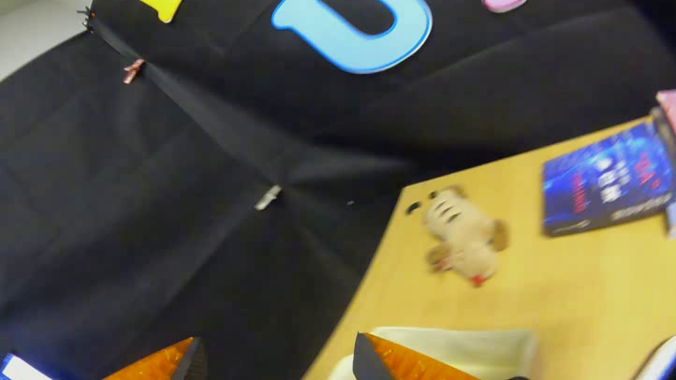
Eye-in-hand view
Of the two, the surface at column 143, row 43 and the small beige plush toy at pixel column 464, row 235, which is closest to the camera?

The small beige plush toy at pixel column 464, row 235.

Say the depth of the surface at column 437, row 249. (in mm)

It's 523 mm away.

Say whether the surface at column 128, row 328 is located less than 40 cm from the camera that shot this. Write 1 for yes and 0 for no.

0

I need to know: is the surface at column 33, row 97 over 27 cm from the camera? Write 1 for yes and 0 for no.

1

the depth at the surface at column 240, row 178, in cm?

Maybe 99.3 cm.

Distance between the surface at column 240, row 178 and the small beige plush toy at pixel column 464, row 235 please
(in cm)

Approximately 74.5 cm.

